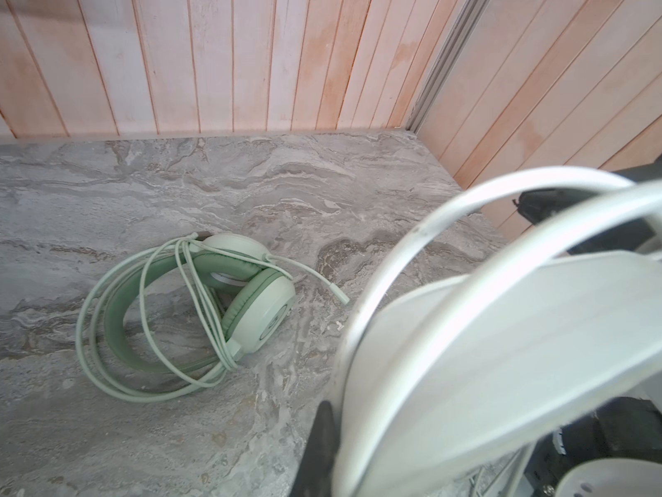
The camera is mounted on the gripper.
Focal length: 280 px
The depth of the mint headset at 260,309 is 31 centimeters.
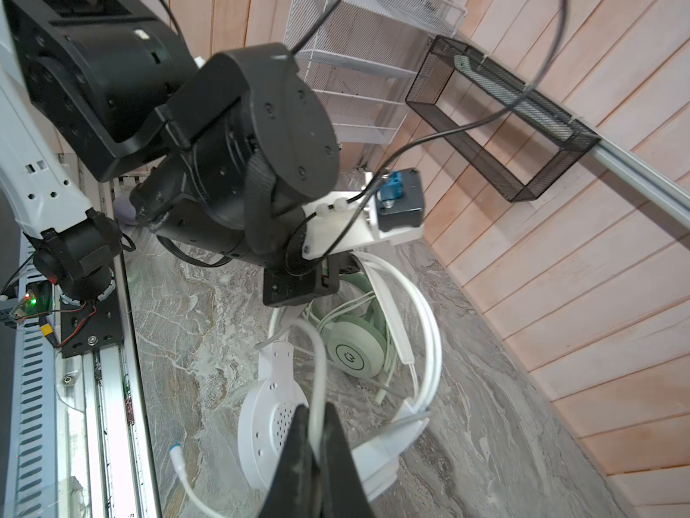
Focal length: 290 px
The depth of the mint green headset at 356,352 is 46 centimeters.
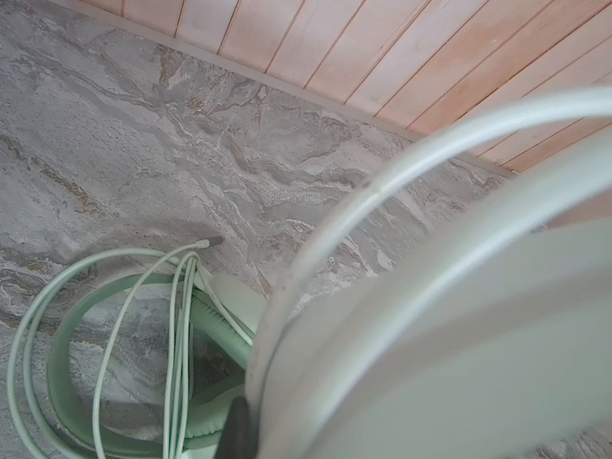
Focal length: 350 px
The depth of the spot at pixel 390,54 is 53 centimeters.
